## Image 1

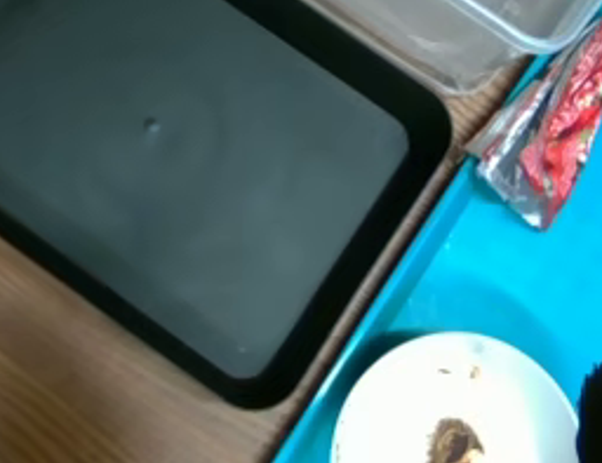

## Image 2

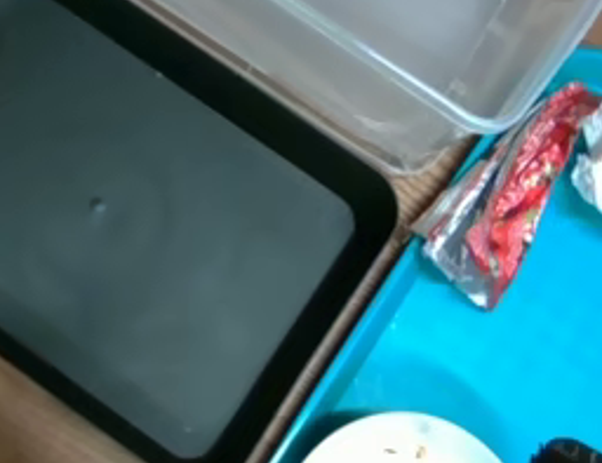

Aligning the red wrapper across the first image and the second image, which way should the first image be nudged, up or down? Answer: down
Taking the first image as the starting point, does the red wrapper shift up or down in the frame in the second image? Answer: down
